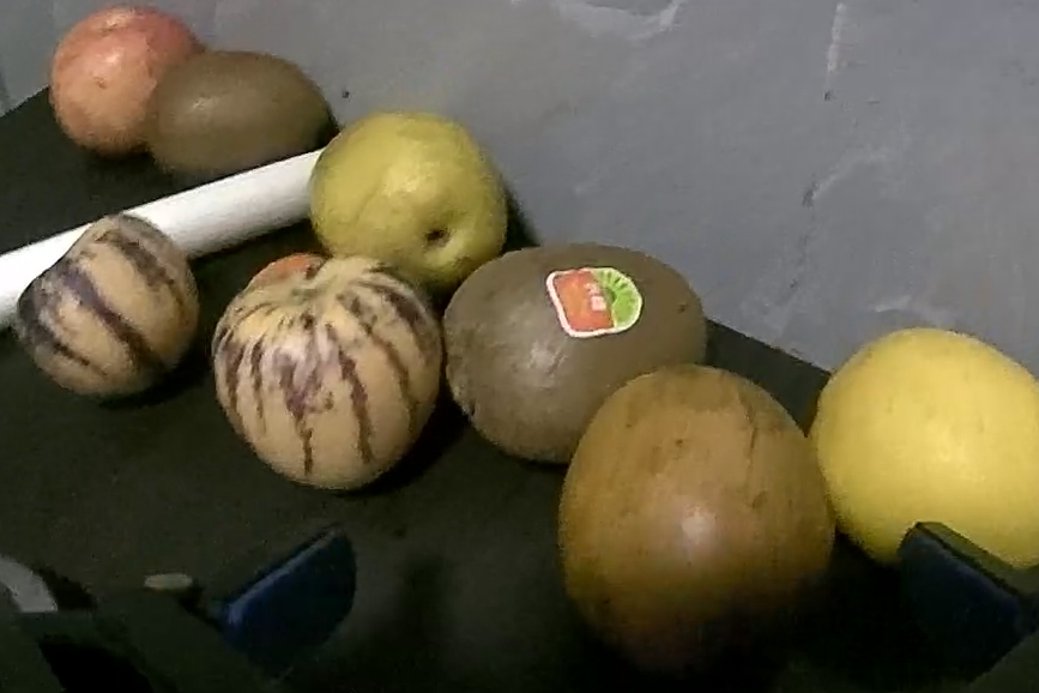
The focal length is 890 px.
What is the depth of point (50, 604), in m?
0.164
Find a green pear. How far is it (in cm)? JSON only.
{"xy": [409, 198], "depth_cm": 22.1}
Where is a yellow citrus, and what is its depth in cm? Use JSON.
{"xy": [948, 444], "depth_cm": 16.9}
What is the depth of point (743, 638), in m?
0.157
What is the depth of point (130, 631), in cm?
8.3
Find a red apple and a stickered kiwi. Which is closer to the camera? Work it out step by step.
Red apple: at (121, 78), depth: about 28.5 cm
Stickered kiwi: at (577, 348), depth: about 19.3 cm
Comparison: 19.3 < 28.5
Closer: stickered kiwi
